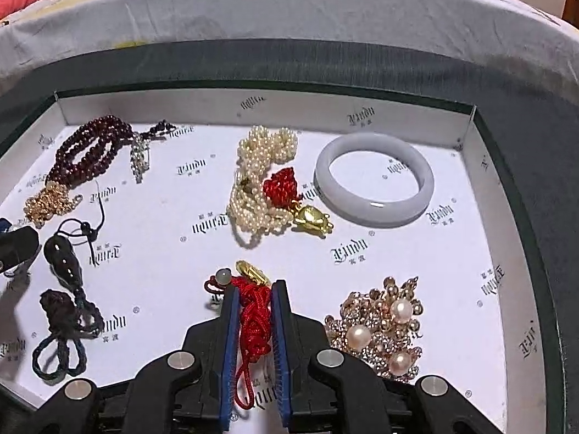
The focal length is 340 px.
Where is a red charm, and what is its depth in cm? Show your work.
Location: (279, 188)
Endpoints: (276, 172), (286, 209)
Apparent size = √((286 - 276)² + (209 - 172)²) = 38 px
Physical size ≈ 1.9 cm
Depth = focal length × physical size / apparent size = 340 × 1.9 / 38 = 17.0 cm
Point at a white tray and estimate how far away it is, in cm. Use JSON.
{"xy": [167, 235], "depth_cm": 16.9}
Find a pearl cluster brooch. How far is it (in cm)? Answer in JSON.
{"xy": [377, 324], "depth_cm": 11.2}
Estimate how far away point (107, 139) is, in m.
0.224
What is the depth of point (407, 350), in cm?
11.2
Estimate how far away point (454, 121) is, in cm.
18.3
